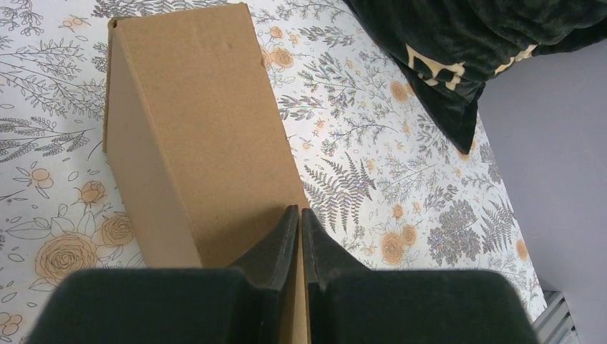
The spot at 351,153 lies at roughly 17.1 in from the camera.
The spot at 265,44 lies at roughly 15.8 in from the camera.
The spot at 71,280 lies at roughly 1.3 in from the camera.
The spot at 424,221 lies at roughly 19.0 in from the camera.
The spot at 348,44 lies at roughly 19.2 in from the camera.
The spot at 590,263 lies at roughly 23.9 in from the camera.
